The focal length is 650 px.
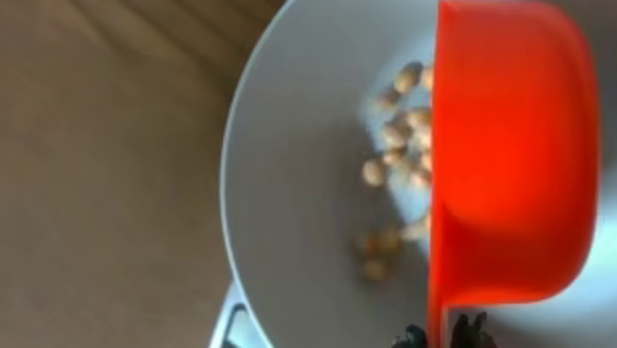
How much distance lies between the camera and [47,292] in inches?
13.31

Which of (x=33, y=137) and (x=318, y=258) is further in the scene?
(x=33, y=137)

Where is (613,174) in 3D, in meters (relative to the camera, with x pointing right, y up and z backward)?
(0.079, 0.000, -0.158)

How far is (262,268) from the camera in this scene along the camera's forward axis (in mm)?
170

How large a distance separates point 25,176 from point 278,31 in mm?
227

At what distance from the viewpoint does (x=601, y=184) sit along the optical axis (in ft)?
0.526

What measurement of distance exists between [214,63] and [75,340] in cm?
14.9

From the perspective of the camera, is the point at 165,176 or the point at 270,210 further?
the point at 165,176

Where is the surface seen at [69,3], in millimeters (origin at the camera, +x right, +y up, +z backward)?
(-109, 80, -326)

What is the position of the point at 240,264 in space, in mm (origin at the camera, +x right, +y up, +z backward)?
(-16, -22, -168)

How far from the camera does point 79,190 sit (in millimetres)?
325

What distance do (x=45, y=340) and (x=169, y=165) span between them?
11.5 cm

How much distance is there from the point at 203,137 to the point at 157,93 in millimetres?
32

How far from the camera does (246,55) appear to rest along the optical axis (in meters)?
0.272

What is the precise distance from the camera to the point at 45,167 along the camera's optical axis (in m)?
0.337

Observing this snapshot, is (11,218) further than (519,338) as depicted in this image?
Yes

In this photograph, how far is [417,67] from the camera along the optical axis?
0.603 feet

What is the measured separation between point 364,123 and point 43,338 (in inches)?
8.87

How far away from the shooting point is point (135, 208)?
306 mm

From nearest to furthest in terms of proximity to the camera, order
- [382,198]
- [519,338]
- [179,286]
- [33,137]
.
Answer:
[519,338] → [382,198] → [179,286] → [33,137]

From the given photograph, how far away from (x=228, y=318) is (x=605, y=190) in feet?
0.486

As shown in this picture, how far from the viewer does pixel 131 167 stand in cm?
30.7

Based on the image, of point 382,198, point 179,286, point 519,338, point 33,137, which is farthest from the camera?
point 33,137
